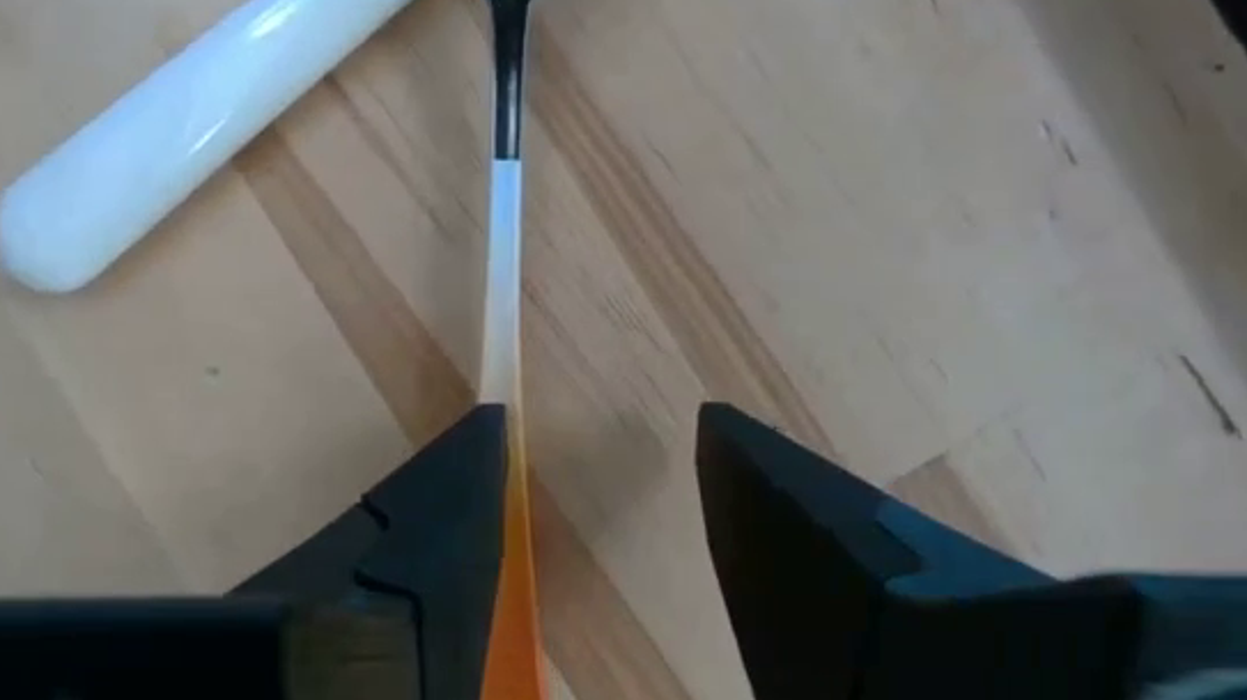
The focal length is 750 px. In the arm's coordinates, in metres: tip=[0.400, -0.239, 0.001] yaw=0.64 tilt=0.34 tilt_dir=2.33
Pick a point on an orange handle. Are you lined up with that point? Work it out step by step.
Orange handle: pixel (513, 643)
Where the gripper would land: (601, 428)
Gap right in the picture ~ -0.014 m
Gap up in the picture ~ -0.033 m
Picture right, in the arm's axes = (cos(yaw), sin(yaw)) = (cos(0.64), sin(0.64)) = (0.802, 0.597)
Picture up, in the arm's axes = (-sin(yaw), cos(yaw)) = (-0.597, 0.802)
Move = gap right * picture right + gap up * picture up = -0.014 * (0.802, 0.597) + (-0.033) * (-0.597, 0.802) = (0.008, -0.035) m
Target = tip + move = (0.400, -0.239) + (0.008, -0.035) = (0.408, -0.274) m
Length of the move = sqrt(0.008**2 + (-0.035)**2) = 0.036 m
Lined up (within 0.02 m)? 0.036 >= 0.02, so no
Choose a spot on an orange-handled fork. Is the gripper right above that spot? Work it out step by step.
Orange-handled fork: pixel (504, 288)
Where the gripper would land: (601, 428)
Gap right in the picture ~ -0.015 m
Gap up in the picture ~ 0.022 m
Picture right, in the arm's axes = (cos(yaw), sin(yaw)) = (cos(0.64), sin(0.64)) = (0.802, 0.597)
Picture up, in the arm's axes = (-sin(yaw), cos(yaw)) = (-0.597, 0.802)
Move = gap right * picture right + gap up * picture up = -0.015 * (0.802, 0.597) + 0.022 * (-0.597, 0.802) = (-0.025, 0.009) m
Target = tip + move = (0.400, -0.239) + (-0.025, 0.009) = (0.375, -0.230) m
Length of the move = sqrt((-0.025)**2 + 0.009**2) = 0.027 m
Lined up (within 0.02 m)? 0.027 >= 0.02, so no
